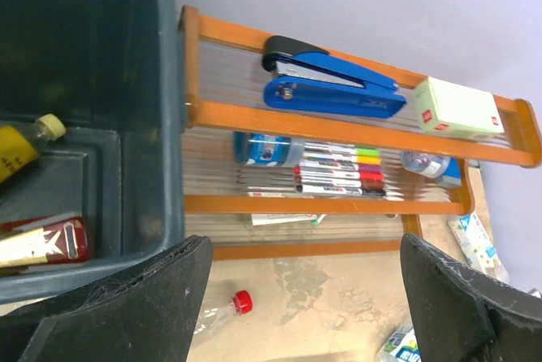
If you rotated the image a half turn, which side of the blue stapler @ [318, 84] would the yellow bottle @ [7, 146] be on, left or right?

right

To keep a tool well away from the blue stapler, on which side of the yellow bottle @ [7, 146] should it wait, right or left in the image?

left

